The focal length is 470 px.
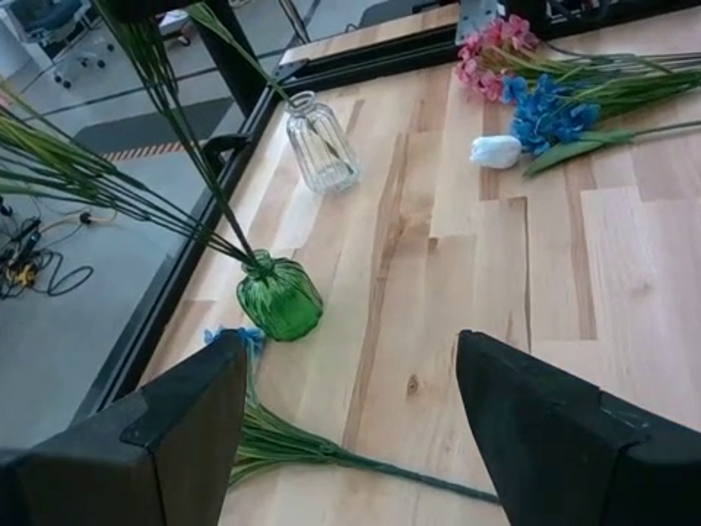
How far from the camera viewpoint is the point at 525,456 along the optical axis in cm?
8.1

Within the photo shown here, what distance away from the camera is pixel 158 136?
115.69 inches

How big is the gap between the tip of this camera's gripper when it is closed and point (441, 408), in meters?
0.264

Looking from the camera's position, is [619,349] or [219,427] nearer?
[219,427]

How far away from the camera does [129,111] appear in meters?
3.363

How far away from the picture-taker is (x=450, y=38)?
0.682 metres

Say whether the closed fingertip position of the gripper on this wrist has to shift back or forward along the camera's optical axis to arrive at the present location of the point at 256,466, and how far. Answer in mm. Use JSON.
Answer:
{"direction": "forward", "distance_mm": 248}

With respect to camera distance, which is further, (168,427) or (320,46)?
(320,46)

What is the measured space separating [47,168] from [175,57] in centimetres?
403.9

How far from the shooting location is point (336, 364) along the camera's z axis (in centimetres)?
40.3

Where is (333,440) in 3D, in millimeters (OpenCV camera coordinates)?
(-13, 135, 359)

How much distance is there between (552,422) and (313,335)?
367mm

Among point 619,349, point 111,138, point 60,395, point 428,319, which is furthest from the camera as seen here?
point 111,138

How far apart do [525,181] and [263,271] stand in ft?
0.873

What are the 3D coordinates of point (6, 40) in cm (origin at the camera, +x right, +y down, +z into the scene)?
(-338.5, -219.7, 436.0)

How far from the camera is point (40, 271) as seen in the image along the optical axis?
2358mm

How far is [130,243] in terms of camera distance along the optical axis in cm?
225.8

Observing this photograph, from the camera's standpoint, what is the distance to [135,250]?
2197mm

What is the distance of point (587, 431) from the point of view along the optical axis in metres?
0.066

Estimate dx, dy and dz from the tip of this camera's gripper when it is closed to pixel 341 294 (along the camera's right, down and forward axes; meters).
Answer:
(-0.011, 0.010, 0.344)

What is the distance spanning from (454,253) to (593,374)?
0.154m

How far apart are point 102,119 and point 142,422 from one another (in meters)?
3.997

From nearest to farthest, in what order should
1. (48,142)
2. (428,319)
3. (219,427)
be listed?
1. (219,427)
2. (48,142)
3. (428,319)

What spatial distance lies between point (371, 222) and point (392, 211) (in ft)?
0.082

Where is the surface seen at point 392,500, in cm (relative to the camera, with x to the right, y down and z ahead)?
(2.7, 16.0, 31.9)

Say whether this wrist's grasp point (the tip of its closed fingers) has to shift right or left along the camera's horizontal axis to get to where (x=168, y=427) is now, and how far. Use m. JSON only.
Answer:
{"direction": "left", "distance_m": 0.025}

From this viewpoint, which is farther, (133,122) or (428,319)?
(133,122)
